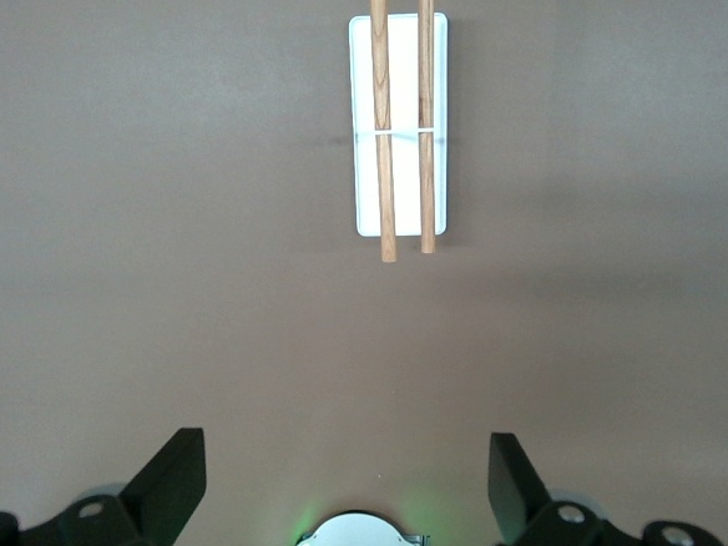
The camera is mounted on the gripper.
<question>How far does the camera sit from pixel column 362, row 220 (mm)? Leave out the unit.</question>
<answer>578</answer>
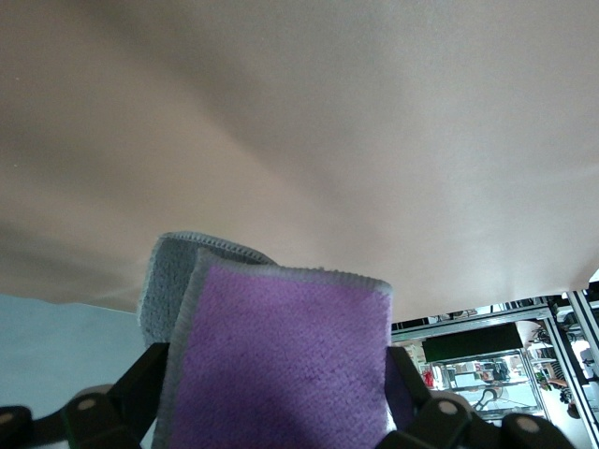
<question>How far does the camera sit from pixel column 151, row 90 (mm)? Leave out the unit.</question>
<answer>318</answer>
